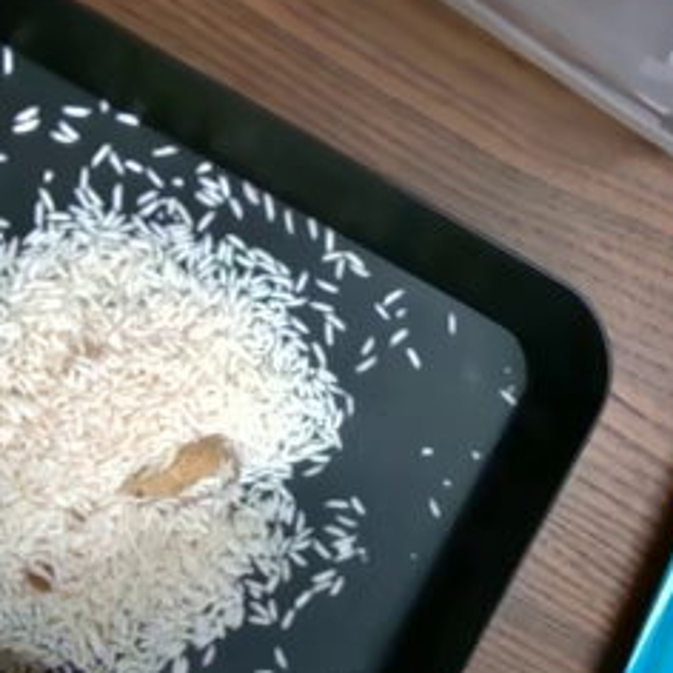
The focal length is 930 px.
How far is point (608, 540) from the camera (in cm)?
28.5
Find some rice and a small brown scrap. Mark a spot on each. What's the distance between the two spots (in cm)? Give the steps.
Rice: pixel (106, 346), depth ≈ 24.9 cm
Small brown scrap: pixel (201, 460), depth ≈ 25.3 cm
Difference in the image plane ≈ 3.9 cm
Depth difference = 25.3 - 24.9 = 0.4 cm
Distance = √(difference in the image plane² + depth difference²) = √(3.9² + 0.4²) = 3.9 cm
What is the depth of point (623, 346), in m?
0.281
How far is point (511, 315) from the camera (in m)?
0.265
